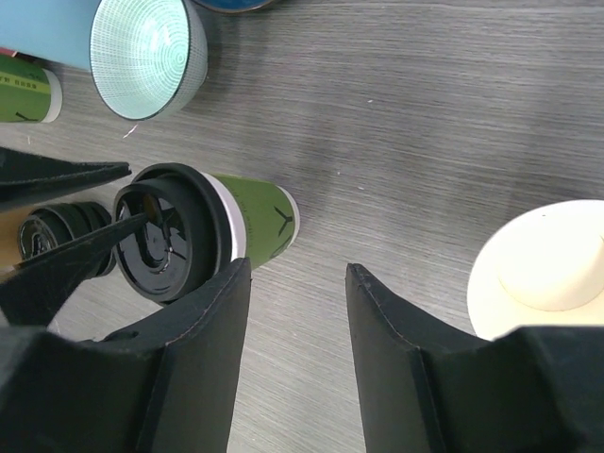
Of the spot at pixel x=578, y=277 and the spot at pixel x=260, y=70, the camera is farther from the spot at pixel x=260, y=70.
Of the spot at pixel x=468, y=109 and the spot at pixel x=493, y=335, the camera is farther from the spot at pixel x=468, y=109.
Of the spot at pixel x=518, y=263 and the spot at pixel x=56, y=114, the camera is farther from the spot at pixel x=56, y=114.
From the lens, the spot at pixel x=545, y=233 is about 23.1 cm away.
The direct distance between the spot at pixel x=468, y=109 and the spot at pixel x=260, y=70 works out to 16.9 cm.
The segment joining the spot at pixel x=493, y=335 and the spot at pixel x=545, y=233 has a length of 9.4 cm.
